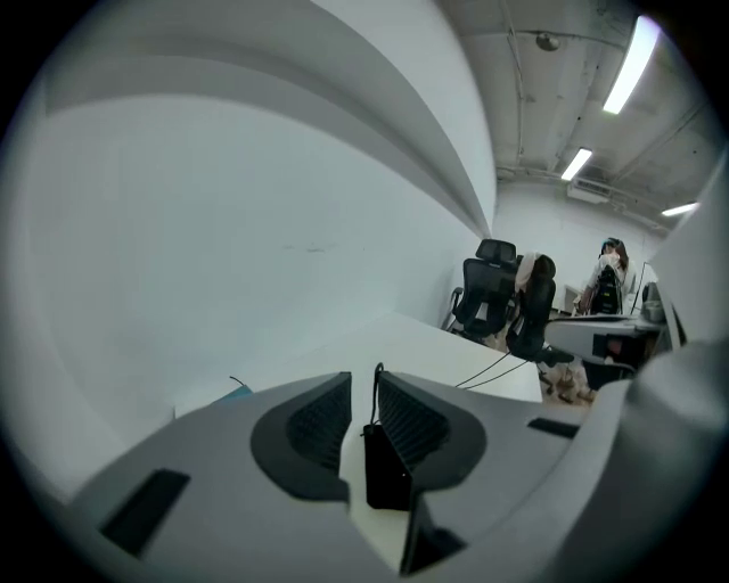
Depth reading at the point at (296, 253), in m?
around 0.354 meters

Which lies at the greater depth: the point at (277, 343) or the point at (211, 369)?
the point at (277, 343)

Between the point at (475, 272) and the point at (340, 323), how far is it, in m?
around 1.331 meters

